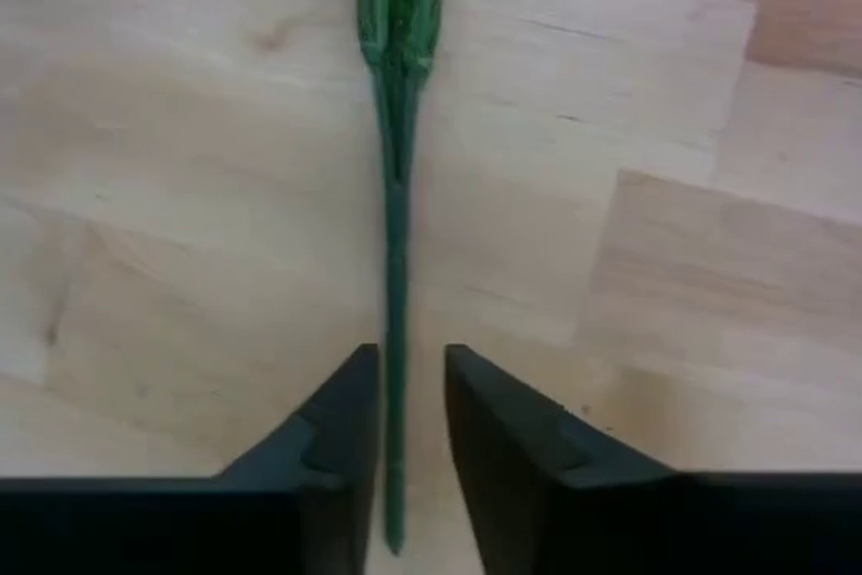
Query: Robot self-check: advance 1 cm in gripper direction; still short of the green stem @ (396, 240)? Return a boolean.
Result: True
